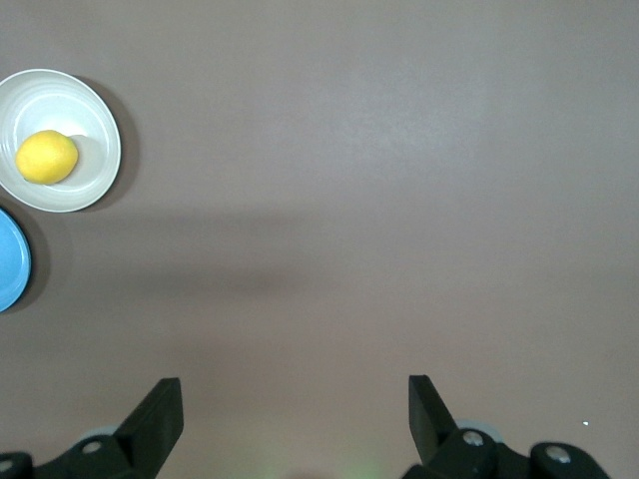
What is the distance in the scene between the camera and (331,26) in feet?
1.771

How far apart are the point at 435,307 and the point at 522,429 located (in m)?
0.273

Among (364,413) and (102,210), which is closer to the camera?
(102,210)

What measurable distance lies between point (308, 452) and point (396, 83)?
616 millimetres

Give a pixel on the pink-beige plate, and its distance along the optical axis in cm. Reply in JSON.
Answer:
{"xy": [61, 97], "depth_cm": 55.0}

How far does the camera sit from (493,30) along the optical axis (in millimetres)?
540

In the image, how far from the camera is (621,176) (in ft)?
1.889

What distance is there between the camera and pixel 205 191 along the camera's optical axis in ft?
1.907

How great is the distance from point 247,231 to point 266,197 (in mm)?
60

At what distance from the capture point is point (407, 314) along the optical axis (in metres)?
0.616

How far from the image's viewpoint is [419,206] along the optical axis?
1.920 feet

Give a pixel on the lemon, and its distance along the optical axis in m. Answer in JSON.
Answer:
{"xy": [46, 158], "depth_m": 0.509}

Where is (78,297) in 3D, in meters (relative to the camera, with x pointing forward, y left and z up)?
(0.612, 0.389, -0.091)

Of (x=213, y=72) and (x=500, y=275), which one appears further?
(x=500, y=275)

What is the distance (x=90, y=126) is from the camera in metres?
0.558

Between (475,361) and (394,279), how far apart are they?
0.644 feet

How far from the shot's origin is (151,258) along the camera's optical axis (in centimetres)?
60.0

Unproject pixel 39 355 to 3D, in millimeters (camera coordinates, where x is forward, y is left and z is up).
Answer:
(629, 465, -189)
